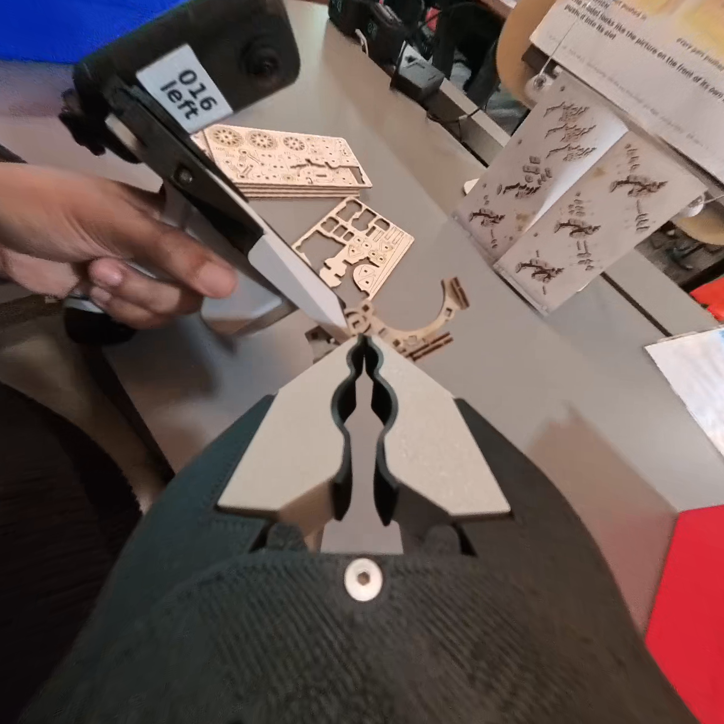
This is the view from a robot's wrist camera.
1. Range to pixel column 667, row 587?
About 23.8 cm.
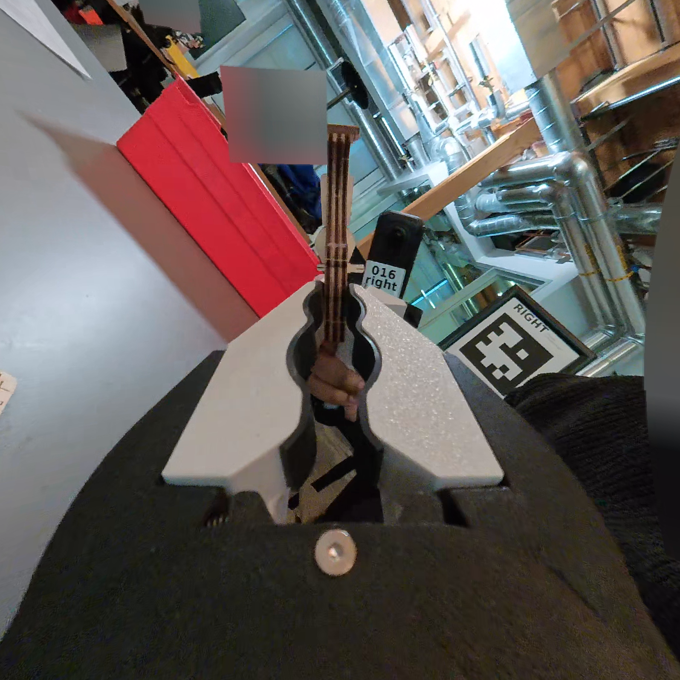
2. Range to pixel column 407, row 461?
About 6.9 cm.
